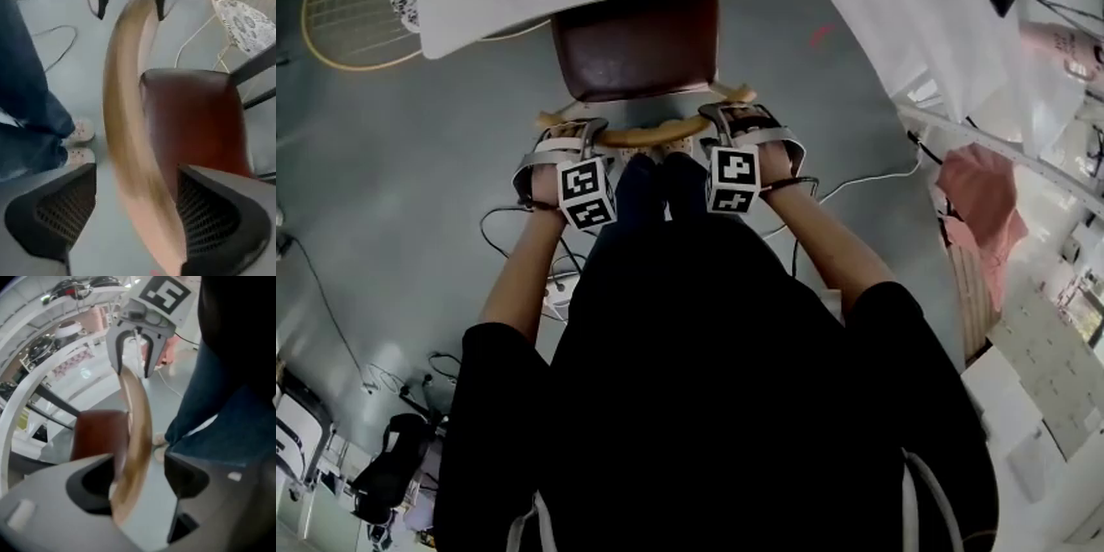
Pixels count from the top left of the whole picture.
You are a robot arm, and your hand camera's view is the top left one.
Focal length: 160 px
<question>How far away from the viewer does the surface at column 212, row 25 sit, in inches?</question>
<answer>41.4</answer>
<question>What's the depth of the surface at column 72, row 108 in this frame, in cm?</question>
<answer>78.4</answer>
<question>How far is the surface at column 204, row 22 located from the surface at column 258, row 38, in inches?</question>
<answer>31.2</answer>
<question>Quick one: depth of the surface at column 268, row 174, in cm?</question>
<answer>74.2</answer>
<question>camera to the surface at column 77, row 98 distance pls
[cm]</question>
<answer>79.2</answer>
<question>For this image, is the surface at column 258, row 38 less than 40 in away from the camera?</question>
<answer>yes</answer>
